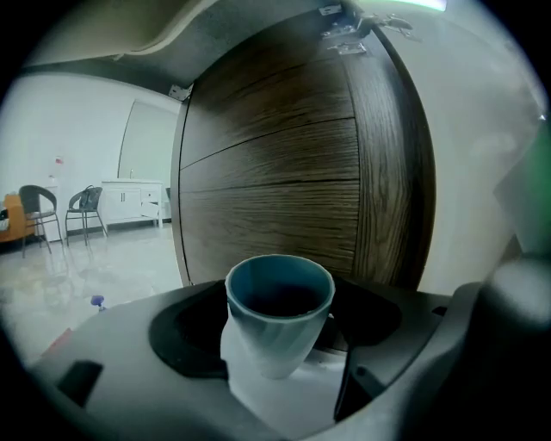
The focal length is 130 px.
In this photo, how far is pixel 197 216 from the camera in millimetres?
229

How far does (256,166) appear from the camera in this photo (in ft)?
0.482

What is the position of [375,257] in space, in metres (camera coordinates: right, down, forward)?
(0.081, 0.033, 0.090)

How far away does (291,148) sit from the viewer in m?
0.122

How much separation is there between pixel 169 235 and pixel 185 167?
165.1cm

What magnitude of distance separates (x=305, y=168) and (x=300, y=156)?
0.045 feet

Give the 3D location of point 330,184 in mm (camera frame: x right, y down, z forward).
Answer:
(45, -29, 107)

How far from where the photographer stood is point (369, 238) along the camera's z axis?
92mm

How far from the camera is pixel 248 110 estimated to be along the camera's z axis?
5.77 inches

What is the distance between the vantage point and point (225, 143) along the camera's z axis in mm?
172

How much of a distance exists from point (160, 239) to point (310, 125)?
1764 millimetres

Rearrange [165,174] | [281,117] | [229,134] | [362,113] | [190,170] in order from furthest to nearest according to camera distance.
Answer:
1. [165,174]
2. [190,170]
3. [229,134]
4. [281,117]
5. [362,113]

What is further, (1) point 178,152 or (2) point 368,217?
(1) point 178,152

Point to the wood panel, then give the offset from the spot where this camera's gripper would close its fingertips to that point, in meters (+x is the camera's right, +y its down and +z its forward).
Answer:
[284,172], offset (-0.001, -0.099, 0.019)

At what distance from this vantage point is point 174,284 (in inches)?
20.68

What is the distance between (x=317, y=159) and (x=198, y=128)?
26.4 cm

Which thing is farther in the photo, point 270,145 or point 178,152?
point 178,152

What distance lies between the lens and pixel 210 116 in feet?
0.634
